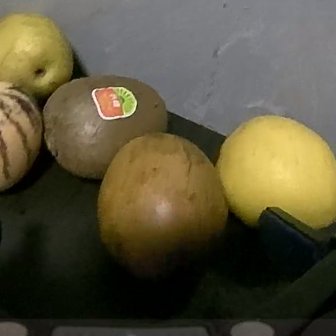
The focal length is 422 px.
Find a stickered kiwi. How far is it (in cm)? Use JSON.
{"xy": [106, 124], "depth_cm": 19.3}
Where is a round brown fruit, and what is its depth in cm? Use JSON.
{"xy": [162, 204], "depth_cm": 15.9}
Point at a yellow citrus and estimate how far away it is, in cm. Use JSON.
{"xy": [281, 170], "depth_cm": 16.9}
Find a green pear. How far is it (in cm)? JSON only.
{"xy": [26, 54], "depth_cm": 22.1}
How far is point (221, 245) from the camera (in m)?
0.194
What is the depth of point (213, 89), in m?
0.235
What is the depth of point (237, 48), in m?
0.210
